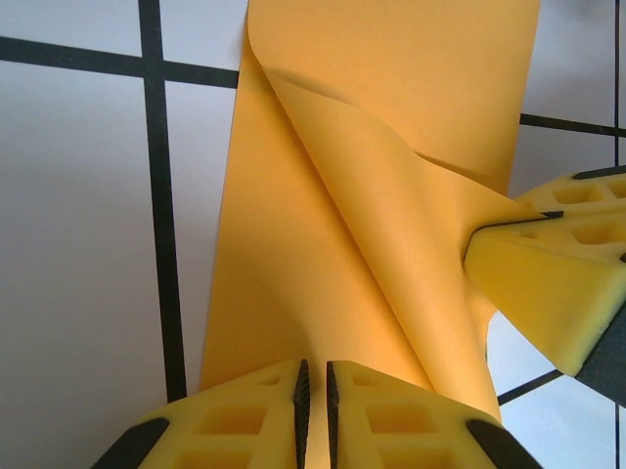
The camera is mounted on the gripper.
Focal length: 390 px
i need the depth for the spot at pixel x=561, y=209 104 millimetres
Distance from camera to the spot at pixel x=492, y=407 minus distance to the spot at pixel x=213, y=64: what is it? 36 millimetres
Find the depth of the spot at pixel x=437, y=368. 107 millimetres
Figure out whether the spot at pixel x=327, y=278 or the spot at pixel x=385, y=419 is nearer the camera. The spot at pixel x=385, y=419
